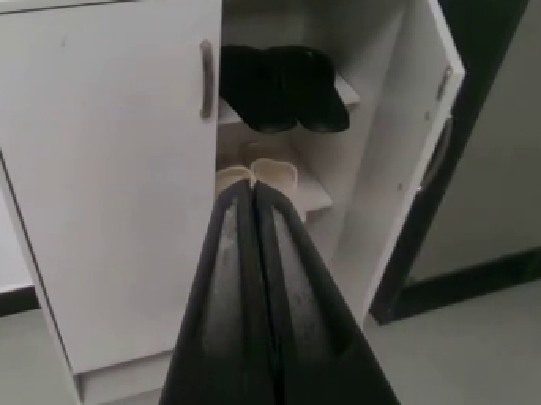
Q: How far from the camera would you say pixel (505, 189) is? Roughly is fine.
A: The camera is 90cm from pixel (505, 189).
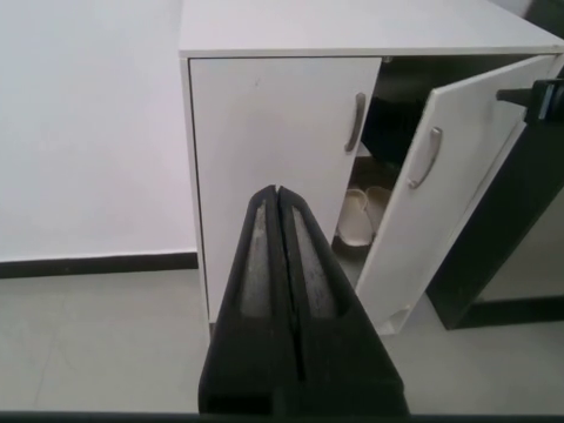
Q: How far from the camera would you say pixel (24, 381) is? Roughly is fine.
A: The camera is 81cm from pixel (24, 381).
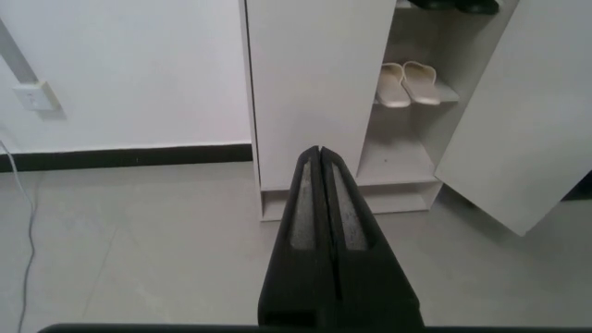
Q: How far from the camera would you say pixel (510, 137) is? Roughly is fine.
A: The camera is 58cm from pixel (510, 137).
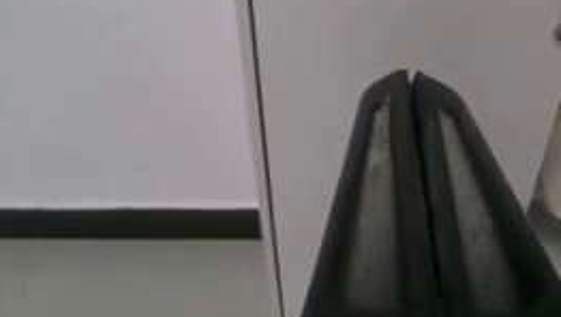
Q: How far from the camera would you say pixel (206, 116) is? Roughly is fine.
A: The camera is 90cm from pixel (206, 116).
